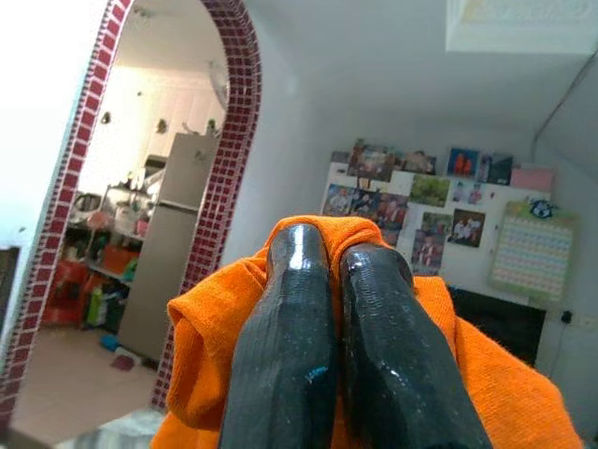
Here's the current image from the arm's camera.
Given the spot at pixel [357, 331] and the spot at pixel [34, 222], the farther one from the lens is the spot at pixel [34, 222].
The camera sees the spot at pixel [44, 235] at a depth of 1.121 m.
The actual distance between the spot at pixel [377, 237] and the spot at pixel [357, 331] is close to 0.033 m.
